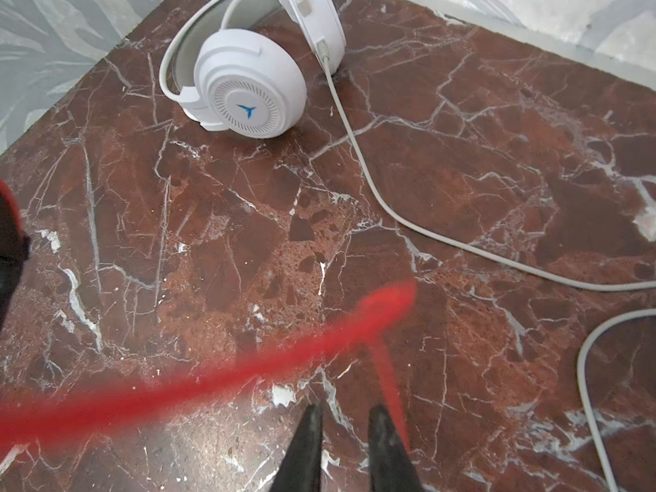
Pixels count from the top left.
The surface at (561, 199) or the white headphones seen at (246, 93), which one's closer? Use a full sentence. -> Between the white headphones seen at (246, 93) and the surface at (561, 199), the lens is nearest to the surface at (561, 199).
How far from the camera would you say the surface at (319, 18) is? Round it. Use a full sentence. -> The depth of the surface at (319, 18) is 27 cm.
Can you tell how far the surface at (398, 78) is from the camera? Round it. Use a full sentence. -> The estimated depth of the surface at (398, 78) from the camera is 31 cm.
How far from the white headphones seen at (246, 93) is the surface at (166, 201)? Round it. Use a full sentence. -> The distance from the surface at (166, 201) to the white headphones seen at (246, 93) is 15 cm.
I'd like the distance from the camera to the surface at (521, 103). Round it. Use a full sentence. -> From the lens, the surface at (521, 103) is about 27 cm away.
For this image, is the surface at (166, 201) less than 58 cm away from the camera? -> Yes
